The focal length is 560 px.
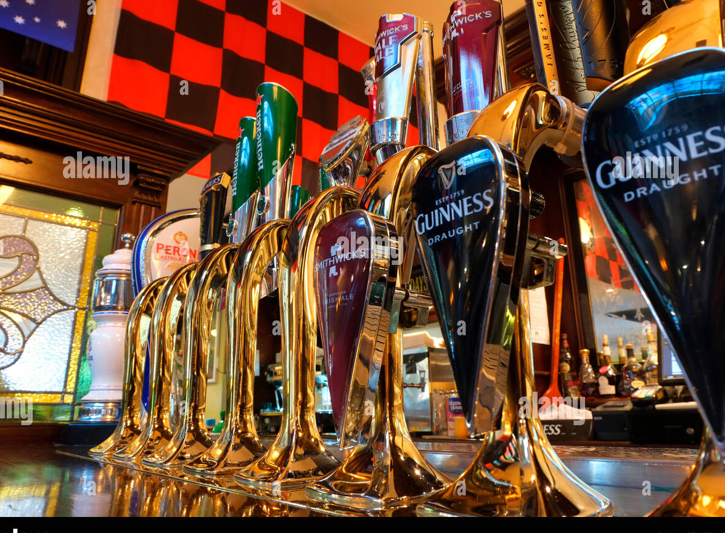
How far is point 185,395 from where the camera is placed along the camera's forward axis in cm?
53

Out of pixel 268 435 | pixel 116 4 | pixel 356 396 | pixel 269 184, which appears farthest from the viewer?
pixel 116 4

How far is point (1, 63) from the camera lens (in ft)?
8.09

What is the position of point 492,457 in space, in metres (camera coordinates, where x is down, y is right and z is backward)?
(0.09, 0.06, -0.26)

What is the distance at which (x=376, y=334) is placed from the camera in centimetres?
30

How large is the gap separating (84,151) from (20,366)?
823 millimetres

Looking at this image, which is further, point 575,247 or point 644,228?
point 575,247

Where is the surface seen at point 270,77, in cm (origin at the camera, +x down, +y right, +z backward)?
(-109, -53, -323)

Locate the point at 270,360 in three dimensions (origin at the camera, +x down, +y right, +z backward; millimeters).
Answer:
(498, -489, -2955)

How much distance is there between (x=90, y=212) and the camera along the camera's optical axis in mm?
2238

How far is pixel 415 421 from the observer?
2228 millimetres

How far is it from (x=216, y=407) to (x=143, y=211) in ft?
2.78

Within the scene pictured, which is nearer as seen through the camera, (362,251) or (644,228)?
(644,228)

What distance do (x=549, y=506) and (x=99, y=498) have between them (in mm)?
252

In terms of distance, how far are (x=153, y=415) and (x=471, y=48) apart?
481 mm

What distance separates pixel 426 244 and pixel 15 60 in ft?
9.40

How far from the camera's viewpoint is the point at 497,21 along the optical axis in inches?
16.1

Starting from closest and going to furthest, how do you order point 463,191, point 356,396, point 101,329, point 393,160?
point 463,191 → point 356,396 → point 393,160 → point 101,329

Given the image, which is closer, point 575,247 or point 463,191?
point 463,191

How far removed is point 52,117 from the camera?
1.98 meters

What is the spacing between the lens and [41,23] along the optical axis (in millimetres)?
2343

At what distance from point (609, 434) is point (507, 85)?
2.20 meters

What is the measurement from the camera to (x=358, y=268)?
11.8 inches
